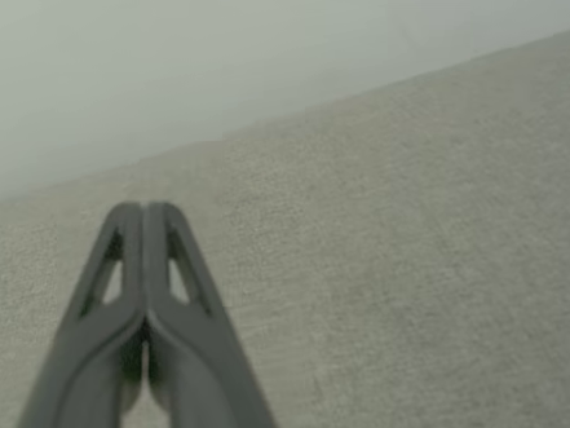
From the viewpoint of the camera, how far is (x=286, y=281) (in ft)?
0.96

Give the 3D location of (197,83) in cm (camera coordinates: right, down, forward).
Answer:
(-8.3, -12.5, 59.9)

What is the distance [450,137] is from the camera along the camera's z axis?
0.37 metres

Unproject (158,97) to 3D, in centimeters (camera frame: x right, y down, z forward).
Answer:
(-12.1, -11.3, 60.0)

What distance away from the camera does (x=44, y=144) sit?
1.983 feet

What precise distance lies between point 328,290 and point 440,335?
0.162 ft

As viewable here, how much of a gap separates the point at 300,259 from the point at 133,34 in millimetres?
347

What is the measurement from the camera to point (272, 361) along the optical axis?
10.16 inches

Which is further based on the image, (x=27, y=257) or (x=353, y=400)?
(x=27, y=257)

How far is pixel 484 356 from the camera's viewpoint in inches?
9.63

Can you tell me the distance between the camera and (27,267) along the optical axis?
0.35m

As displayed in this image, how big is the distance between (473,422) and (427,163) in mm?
158

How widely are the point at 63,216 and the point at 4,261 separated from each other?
5.0 centimetres

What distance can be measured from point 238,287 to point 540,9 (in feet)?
1.51

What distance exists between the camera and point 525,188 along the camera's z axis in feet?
1.04

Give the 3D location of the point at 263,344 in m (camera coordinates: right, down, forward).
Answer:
(-0.010, 0.053, 0.265)

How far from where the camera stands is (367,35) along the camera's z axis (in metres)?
0.60

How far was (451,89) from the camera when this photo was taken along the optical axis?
16.54 inches

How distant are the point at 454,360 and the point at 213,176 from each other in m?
0.19
